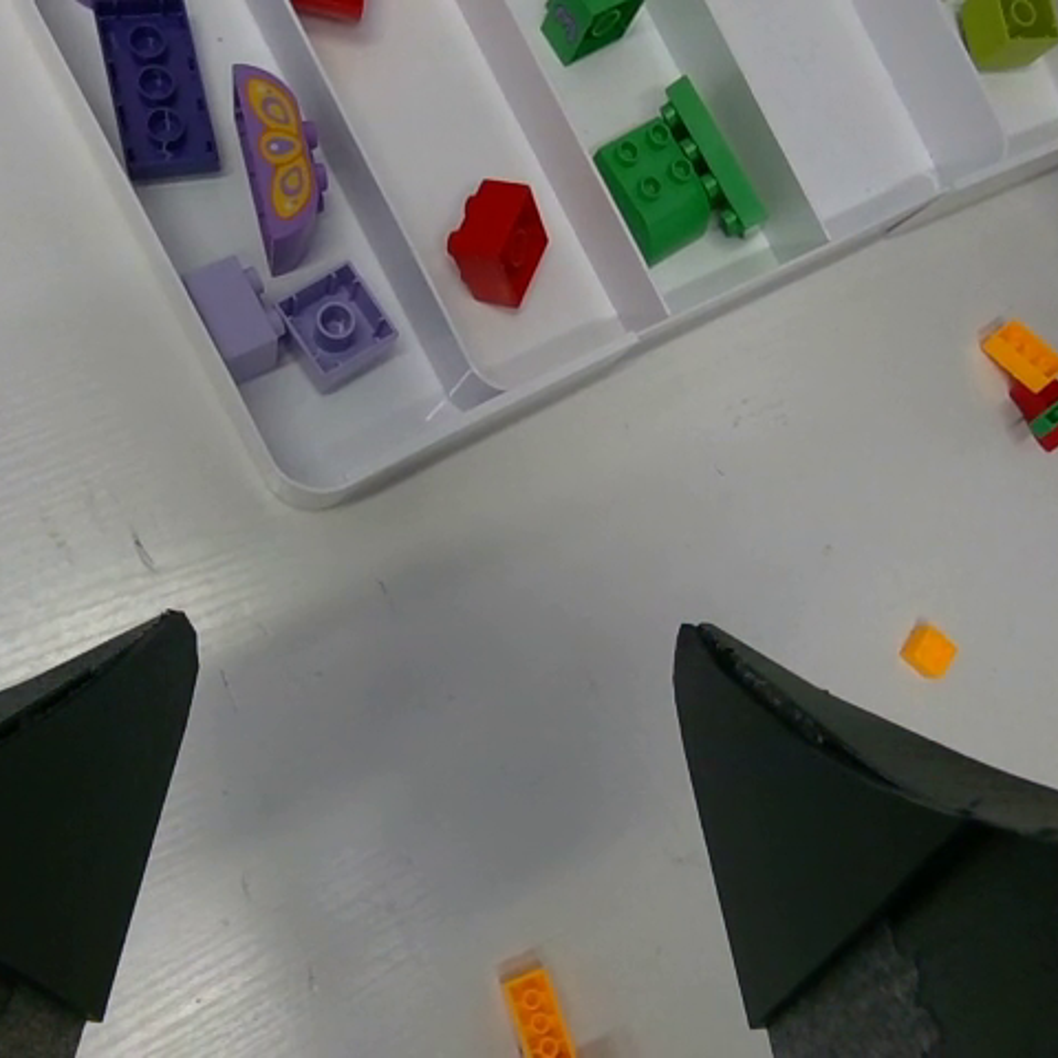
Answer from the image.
(1) On a centred gripper, which side is a bumper pad against the purple brick @ (148, 45) least needed, right or left?
a) right
b) left
Solution: a)
(2) If the gripper is at the image centre, which way, left or right, must it move in the image to get away from the green brick @ (1010, 34)?
a) right
b) left
Solution: b)
(3) If every pixel's x is replaced by image width minus x, does the green brick @ (1010, 34) then sit to the right or left of the purple lego @ (276, 137)?
a) right
b) left
Solution: b)
(4) For a person standing where the camera is and facing the same way, which hand, left or right, is nearer to the purple brick @ (148, 45)?
a) right
b) left
Solution: b)
